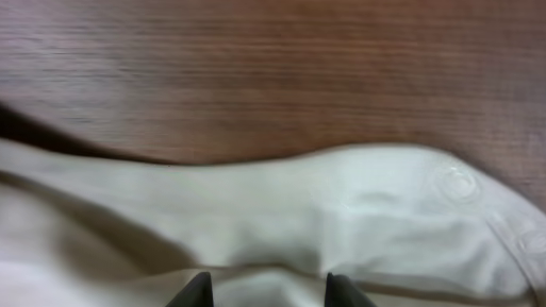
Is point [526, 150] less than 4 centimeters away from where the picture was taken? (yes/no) no
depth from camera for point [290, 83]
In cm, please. 9.8 centimeters
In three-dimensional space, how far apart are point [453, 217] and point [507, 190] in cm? 1.7 centimeters
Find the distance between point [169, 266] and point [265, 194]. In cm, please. 4.1 centimeters
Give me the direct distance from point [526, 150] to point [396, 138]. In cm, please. 3.7 centimeters
